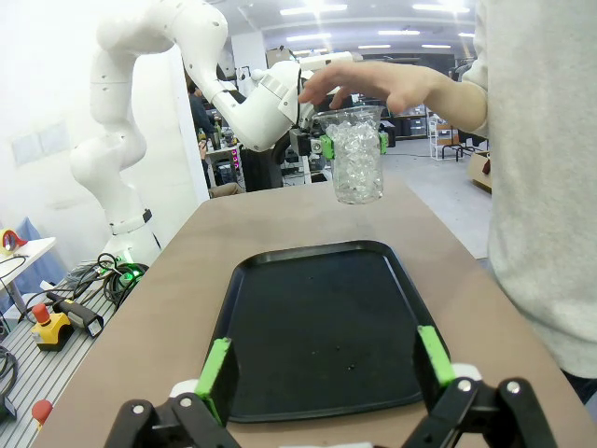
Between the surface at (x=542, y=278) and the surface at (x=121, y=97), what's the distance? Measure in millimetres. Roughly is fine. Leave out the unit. 922
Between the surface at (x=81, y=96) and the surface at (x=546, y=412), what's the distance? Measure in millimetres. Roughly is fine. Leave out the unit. 2416
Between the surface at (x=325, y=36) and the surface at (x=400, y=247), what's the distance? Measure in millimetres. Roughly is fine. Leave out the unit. 5929
